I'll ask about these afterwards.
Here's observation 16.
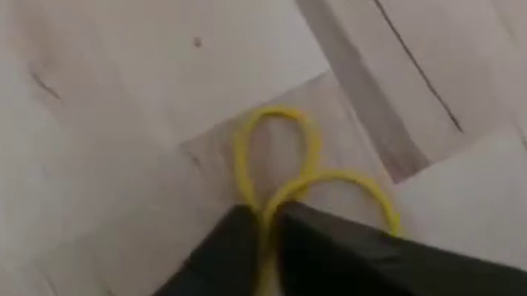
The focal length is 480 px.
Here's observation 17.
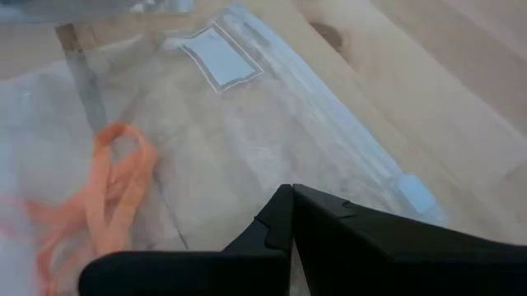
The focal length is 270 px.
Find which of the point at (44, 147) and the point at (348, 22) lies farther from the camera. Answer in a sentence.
The farther one is the point at (348, 22).

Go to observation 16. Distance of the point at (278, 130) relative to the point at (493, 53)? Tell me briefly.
Somewhere around 5 centimeters.

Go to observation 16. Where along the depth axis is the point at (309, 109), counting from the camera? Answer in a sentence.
Its depth is about 10 centimeters.

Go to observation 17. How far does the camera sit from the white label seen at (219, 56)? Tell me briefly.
Maybe 14 centimeters.

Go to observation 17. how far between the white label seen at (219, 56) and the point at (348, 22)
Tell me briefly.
Straight line: 8 centimeters.

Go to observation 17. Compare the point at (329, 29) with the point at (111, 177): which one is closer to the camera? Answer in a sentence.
The point at (111, 177) sits closer.

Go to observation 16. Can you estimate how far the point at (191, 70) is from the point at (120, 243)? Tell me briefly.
~4 centimeters

